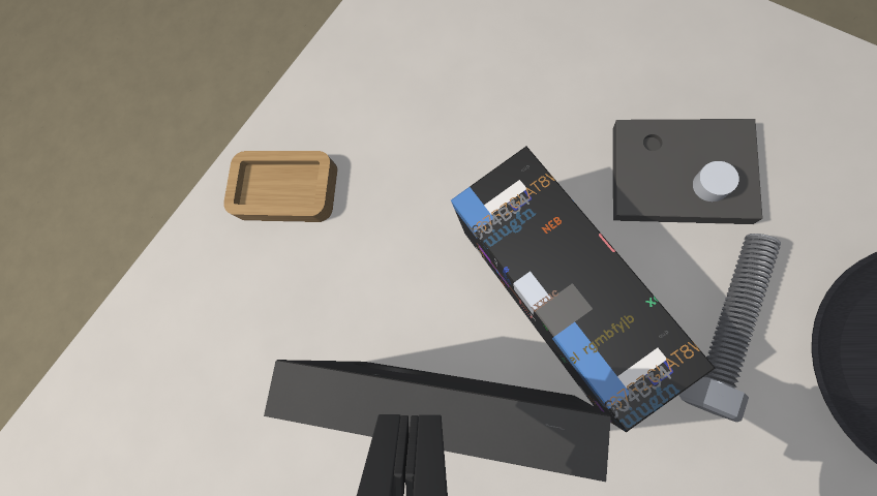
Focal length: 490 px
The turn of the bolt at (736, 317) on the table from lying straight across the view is 67°.
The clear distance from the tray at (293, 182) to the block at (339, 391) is 11.2 cm.
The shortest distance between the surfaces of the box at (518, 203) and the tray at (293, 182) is 10.5 cm.
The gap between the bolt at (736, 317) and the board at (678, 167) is 1.2 cm.
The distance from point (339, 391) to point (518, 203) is 13.8 cm.
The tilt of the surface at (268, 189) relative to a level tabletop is 0°.
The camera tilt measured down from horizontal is 74°.
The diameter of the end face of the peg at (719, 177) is 2.3 cm.
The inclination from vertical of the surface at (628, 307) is 90°.
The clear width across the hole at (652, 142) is 1.2 cm.
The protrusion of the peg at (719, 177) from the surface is 1.3 cm.
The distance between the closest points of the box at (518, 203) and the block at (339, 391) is 0.6 cm.
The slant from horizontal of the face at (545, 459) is 0°.
